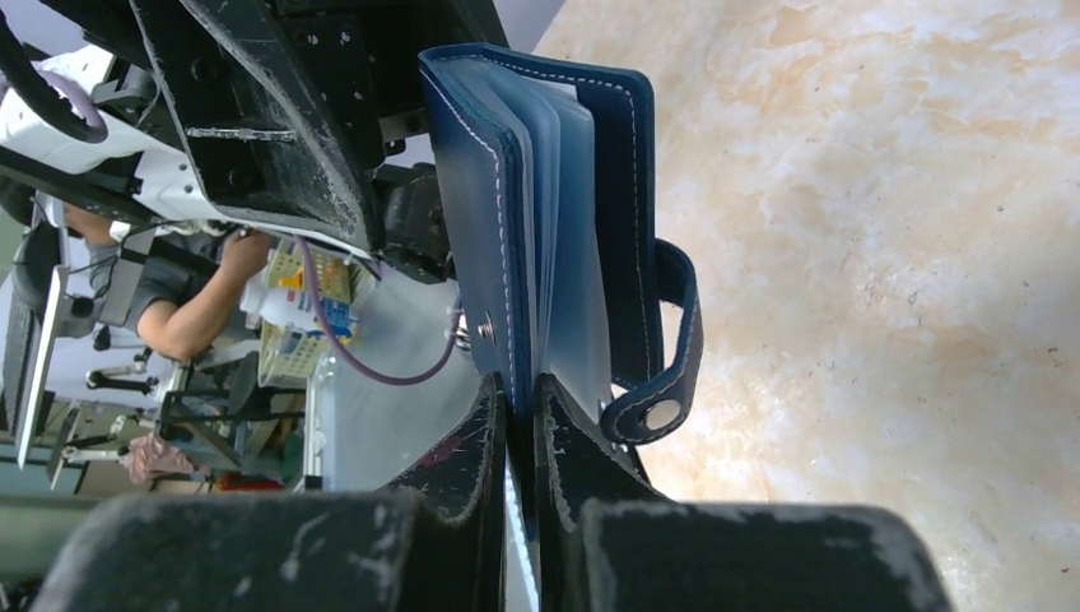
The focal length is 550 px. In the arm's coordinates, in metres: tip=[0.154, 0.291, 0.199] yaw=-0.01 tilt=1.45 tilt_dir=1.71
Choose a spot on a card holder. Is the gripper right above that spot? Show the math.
Card holder: at (482, 147)
Spot straight below the gripper: (840, 482)
Gap right in the picture ≈ 0.038 m, ignoring height (the point only appears left of the landing spot because of the viewpoint)
Gap up in the picture ≈ 0.030 m
Picture right, in the arm's axes = (cos(yaw), sin(yaw)) = (cos(-0.01), sin(-0.01)) = (1.000, -0.010)
Picture up, in the arm's axes = (-sin(yaw), cos(yaw)) = (0.010, 1.000)
Move = gap right × picture right + gap up × picture up = 0.038 × (1.000, -0.010) + 0.030 × (0.010, 1.000) = (0.038, 0.030) m
Target = tip + move = (0.154, 0.291) + (0.038, 0.030) = (0.192, 0.321) m
Distance to move = √(0.038² + 0.030²) = 0.048 m
Lined up (within 0.02 m)? 0.048 ≥ 0.02, so no
